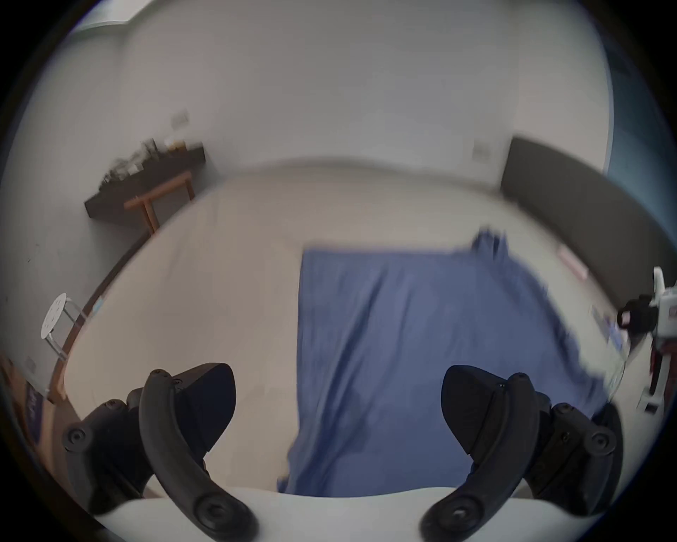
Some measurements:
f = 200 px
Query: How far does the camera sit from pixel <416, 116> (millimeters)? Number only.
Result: 963
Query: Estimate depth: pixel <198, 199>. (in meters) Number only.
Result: 0.781
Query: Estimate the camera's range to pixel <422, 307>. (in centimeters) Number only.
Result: 35.4
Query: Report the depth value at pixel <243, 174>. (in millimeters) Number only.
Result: 1073
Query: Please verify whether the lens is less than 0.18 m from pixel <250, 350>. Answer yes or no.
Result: No
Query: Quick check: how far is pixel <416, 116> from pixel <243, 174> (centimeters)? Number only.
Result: 115.8
